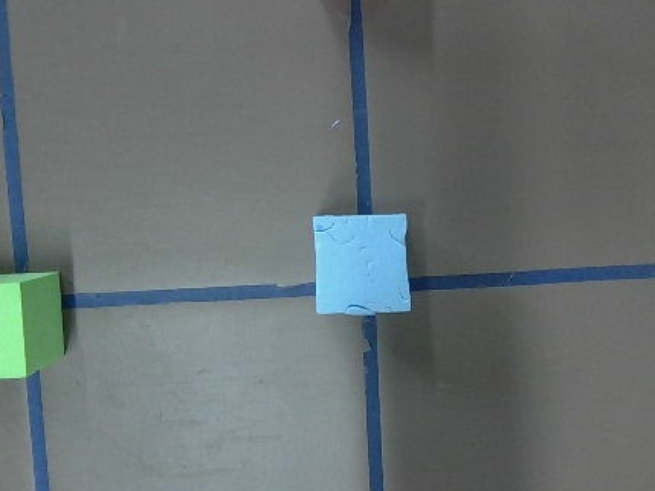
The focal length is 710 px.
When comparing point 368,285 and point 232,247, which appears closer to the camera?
point 368,285

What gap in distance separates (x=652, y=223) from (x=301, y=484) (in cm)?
30.6

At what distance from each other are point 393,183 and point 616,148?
154 millimetres

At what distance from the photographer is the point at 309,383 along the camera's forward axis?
496 millimetres

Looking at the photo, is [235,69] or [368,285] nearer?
[368,285]

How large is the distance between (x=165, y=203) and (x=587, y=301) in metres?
0.30

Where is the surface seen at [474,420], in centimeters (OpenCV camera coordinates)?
(10.4, 12.4, 49.5)

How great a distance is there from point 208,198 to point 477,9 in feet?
0.73

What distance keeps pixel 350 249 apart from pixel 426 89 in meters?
0.13

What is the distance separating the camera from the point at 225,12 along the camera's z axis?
483 mm

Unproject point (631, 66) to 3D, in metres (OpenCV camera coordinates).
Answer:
(0.206, -0.122, 0.479)

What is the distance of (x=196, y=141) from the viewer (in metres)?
0.49

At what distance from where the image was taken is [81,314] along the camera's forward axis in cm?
49.7

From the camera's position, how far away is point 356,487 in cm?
50.0

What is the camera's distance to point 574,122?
1.581 ft

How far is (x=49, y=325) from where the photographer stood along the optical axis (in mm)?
475

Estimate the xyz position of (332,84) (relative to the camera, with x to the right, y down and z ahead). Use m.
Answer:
(0.003, -0.109, 0.484)

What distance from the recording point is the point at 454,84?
0.48m

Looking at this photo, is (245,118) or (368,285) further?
(245,118)

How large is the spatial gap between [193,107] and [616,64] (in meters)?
0.29

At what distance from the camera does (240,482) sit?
501 millimetres
